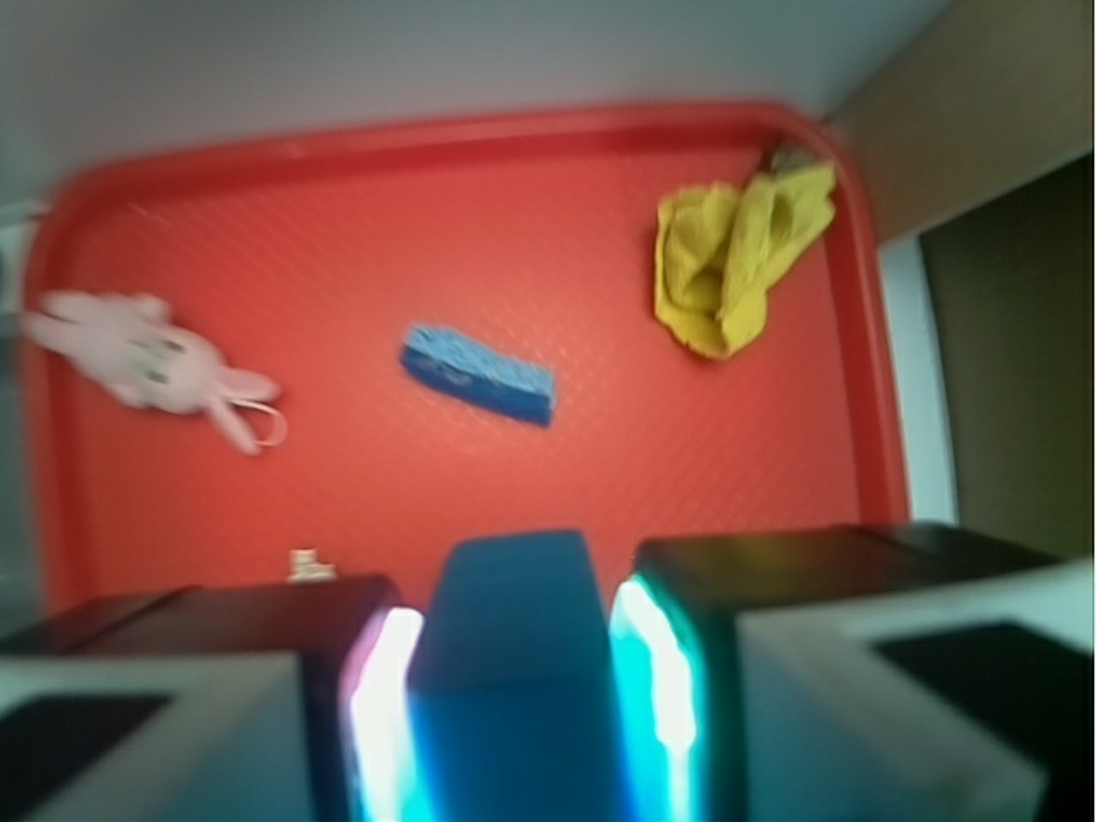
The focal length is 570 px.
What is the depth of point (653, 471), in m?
0.28
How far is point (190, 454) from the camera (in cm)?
26.9
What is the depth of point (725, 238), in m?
0.26
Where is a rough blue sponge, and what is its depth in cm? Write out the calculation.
Position in the image: (478, 374)
Edge pixels: (405, 344), (554, 405)
Span in the image = sqrt((554 - 405)^2 + (405 - 344)^2) = 161 px
Real span ≈ 7.6 cm
Distance = focal length * real span / span in the image = 570 * 7.6 / 161 = 26.9 cm
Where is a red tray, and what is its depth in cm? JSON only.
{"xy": [428, 134], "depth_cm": 27.0}
